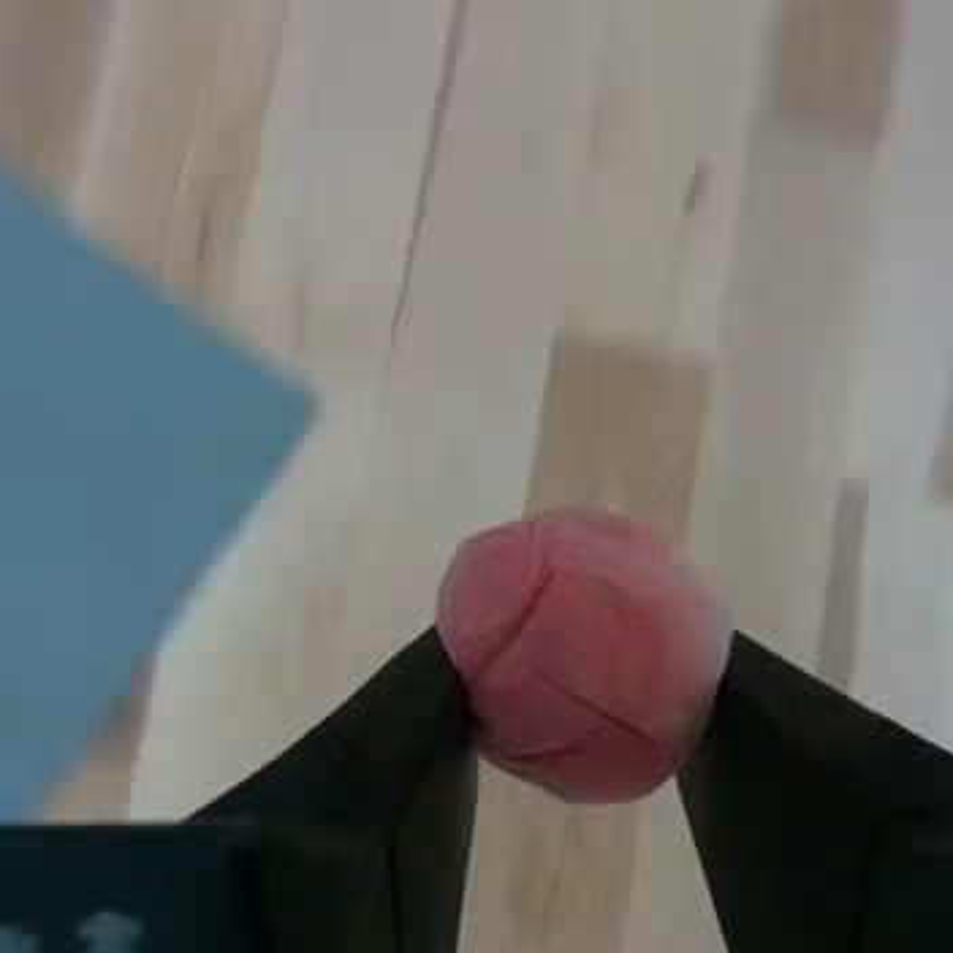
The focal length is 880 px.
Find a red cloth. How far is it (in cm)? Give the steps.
Location: (582, 625)
Opposite edges: (444, 584), (704, 714)
Size in the image = √((704 - 444)² + (714 - 584)²) = 291 px
Real size ≈ 2.9 cm
Distance from the camera = focal length × real size / size in the image = 880 × 2.9 / 291 = 8.8 cm
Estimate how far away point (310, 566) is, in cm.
23.0
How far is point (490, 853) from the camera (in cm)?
23.3
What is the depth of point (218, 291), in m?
0.231
